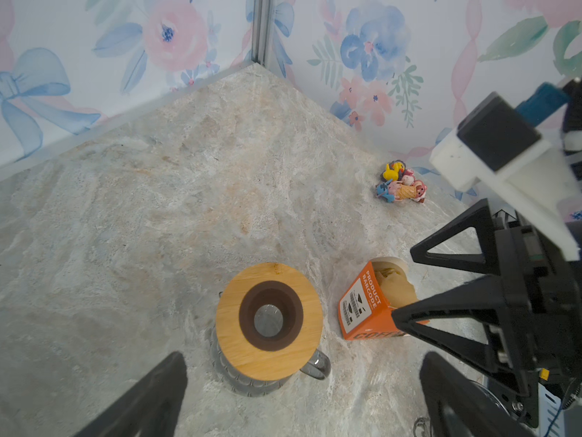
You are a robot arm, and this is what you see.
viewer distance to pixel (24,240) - 327 mm.
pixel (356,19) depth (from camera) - 522 mm.
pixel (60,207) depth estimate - 358 mm.
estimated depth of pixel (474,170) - 138 mm.
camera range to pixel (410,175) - 491 mm.
